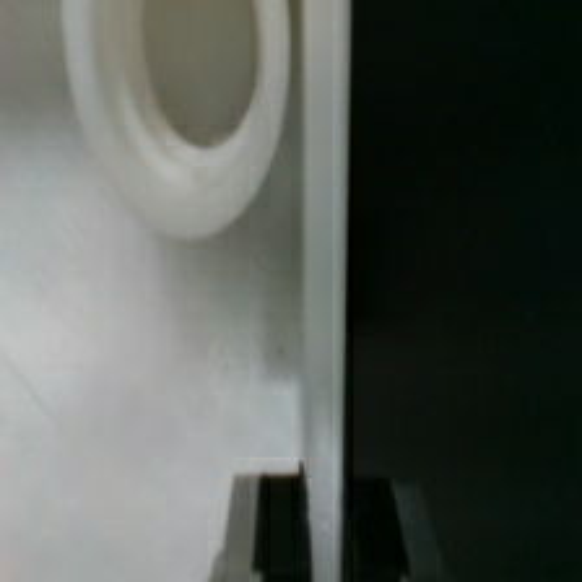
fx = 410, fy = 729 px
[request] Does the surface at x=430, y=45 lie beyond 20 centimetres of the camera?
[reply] no
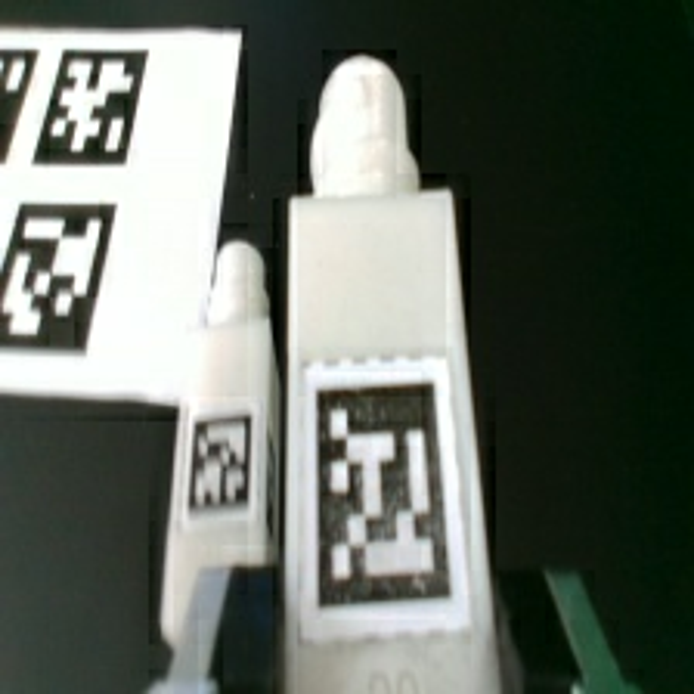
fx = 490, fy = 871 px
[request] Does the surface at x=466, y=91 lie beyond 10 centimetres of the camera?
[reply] yes
